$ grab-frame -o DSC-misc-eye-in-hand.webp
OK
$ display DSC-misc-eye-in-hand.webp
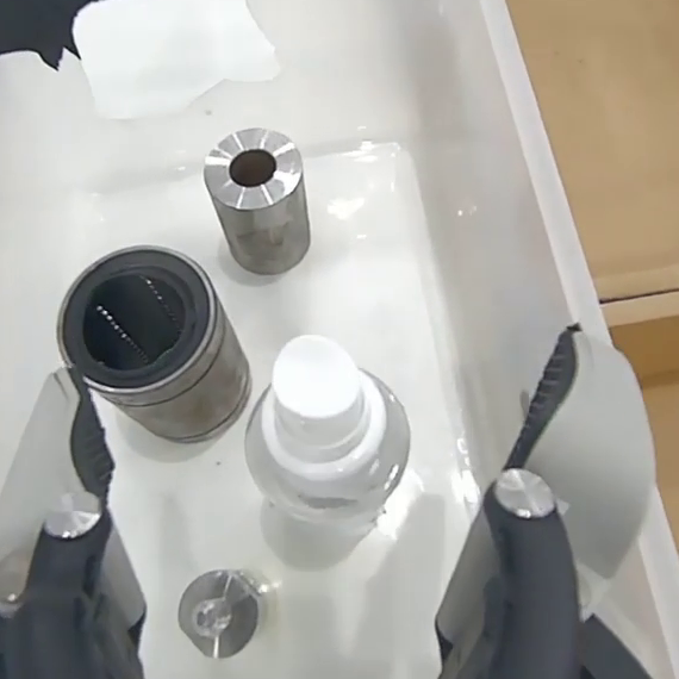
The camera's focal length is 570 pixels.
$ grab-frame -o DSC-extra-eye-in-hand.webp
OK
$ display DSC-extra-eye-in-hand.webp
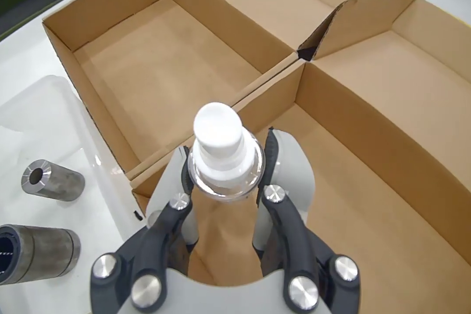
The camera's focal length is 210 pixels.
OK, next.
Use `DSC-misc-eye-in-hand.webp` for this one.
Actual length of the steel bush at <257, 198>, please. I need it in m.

0.061

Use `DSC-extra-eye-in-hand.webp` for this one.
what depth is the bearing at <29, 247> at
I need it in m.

0.175

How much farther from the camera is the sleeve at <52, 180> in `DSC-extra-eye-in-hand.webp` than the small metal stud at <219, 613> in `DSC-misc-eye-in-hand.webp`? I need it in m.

0.053

